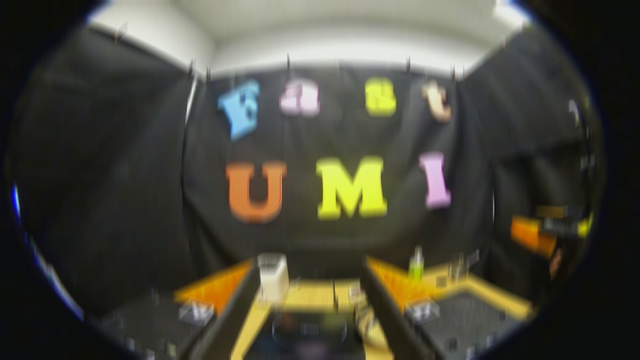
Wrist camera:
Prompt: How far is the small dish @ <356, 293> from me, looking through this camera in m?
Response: 0.620 m

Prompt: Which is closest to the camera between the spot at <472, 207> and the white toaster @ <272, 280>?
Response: the white toaster @ <272, 280>

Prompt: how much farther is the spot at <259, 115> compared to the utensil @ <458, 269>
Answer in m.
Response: 0.393 m

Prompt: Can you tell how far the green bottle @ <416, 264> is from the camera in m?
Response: 0.584 m

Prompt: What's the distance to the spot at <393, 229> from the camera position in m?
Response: 0.864 m

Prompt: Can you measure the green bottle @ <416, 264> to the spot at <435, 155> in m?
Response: 0.650 m

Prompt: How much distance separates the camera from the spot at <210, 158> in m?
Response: 0.892 m

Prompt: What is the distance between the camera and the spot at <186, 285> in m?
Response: 0.680 m

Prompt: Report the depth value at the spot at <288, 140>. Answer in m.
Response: 0.953 m

